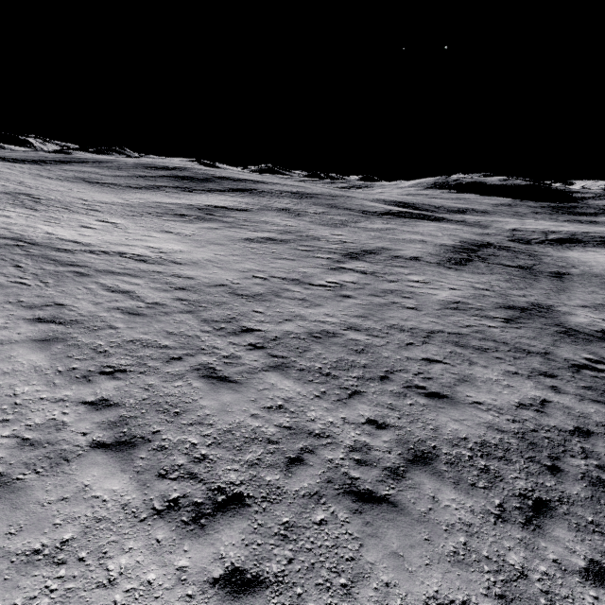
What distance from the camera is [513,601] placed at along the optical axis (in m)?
4.32

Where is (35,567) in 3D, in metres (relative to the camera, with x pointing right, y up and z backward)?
(-3.18, -3.15, -3.60)

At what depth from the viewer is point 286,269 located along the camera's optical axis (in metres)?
17.6

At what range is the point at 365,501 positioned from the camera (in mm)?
5305

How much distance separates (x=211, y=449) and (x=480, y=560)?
188 inches

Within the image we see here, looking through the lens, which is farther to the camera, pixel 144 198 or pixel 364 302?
pixel 144 198

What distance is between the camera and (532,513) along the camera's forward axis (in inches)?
223

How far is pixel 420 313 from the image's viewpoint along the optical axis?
14.1 m

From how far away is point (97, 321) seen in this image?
8781 millimetres

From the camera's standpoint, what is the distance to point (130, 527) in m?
4.24

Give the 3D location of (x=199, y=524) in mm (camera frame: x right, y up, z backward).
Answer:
(-1517, -3278, -4473)

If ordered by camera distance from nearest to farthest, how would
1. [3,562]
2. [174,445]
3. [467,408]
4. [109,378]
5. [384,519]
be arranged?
[3,562]
[384,519]
[174,445]
[109,378]
[467,408]

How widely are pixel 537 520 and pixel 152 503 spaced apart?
6.73m

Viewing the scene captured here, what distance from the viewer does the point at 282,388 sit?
7.69m

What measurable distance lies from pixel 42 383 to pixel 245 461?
4.52 meters

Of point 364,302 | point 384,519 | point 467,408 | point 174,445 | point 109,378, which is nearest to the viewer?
point 384,519

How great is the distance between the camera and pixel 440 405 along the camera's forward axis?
8.12 meters

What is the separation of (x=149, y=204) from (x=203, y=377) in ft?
112

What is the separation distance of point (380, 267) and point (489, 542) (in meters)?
17.0

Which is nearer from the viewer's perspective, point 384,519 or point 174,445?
point 384,519

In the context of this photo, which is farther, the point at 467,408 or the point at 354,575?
the point at 467,408

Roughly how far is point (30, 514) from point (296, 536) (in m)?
3.67

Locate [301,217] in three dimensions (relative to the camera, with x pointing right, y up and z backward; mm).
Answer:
(-179, 10698, -38250)
